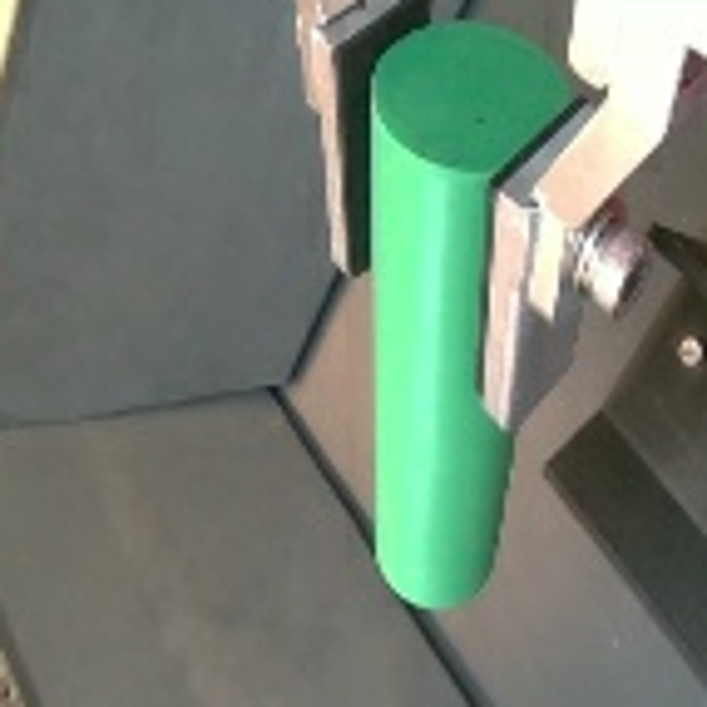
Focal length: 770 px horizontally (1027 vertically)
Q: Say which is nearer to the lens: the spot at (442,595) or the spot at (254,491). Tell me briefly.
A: It looks like the spot at (442,595) is nearer.
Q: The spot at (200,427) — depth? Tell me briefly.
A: I'd estimate 20.7 inches.
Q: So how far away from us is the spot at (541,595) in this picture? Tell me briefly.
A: It's 16.0 inches away.
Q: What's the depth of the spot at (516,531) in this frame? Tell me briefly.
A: Around 16.4 inches.
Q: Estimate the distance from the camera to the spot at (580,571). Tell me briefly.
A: 15.4 inches, roughly.
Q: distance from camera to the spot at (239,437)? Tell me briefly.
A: Close to 20.4 inches.
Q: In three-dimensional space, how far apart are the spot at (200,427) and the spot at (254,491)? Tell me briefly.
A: Close to 2.2 inches.
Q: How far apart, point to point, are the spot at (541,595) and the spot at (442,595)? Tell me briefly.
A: It comes to 9.7 inches.
